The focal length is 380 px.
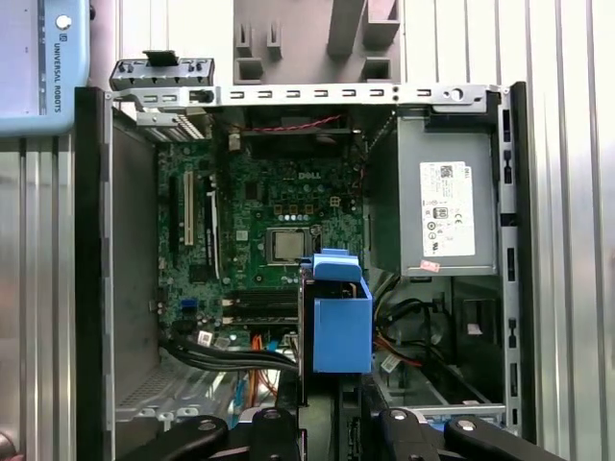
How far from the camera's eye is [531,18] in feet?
1.572

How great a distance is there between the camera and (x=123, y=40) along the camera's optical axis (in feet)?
1.549

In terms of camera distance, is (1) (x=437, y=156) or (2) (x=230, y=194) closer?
(1) (x=437, y=156)

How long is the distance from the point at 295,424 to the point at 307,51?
457 mm

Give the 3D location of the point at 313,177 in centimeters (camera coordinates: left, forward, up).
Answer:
(-0.7, 45.0, 6.9)

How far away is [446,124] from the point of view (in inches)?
12.13

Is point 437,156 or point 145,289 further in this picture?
point 145,289

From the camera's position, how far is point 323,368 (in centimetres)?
12.9

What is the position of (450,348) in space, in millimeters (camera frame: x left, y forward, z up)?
(-169, 449, -134)

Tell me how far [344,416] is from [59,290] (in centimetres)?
45.9

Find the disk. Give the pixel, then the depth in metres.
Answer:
(341, 322), 0.129 metres

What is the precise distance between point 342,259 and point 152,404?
27.4 cm

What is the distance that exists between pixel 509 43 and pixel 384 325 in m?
0.388

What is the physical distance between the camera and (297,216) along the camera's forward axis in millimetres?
443

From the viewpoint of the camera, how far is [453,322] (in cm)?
45.0

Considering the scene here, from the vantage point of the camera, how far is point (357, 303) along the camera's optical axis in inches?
5.11

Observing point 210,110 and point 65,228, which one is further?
point 65,228

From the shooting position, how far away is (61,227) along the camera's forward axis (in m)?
0.464
